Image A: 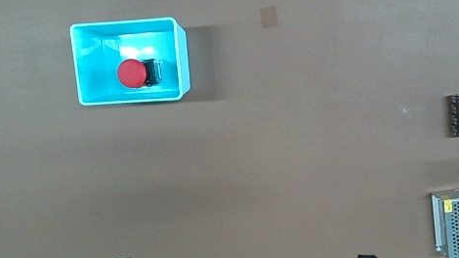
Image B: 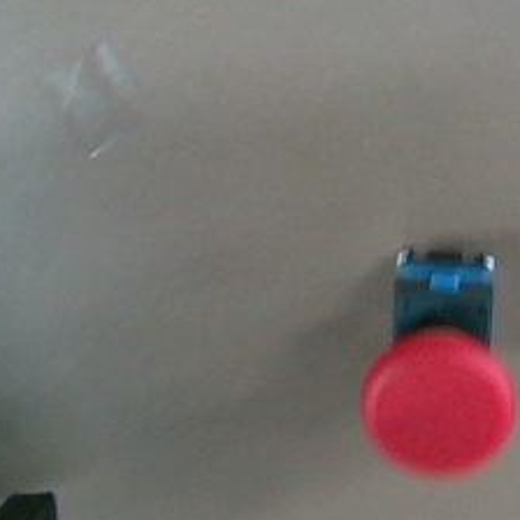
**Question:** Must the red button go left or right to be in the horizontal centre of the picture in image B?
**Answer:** Left.

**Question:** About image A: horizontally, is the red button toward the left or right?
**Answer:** Left.

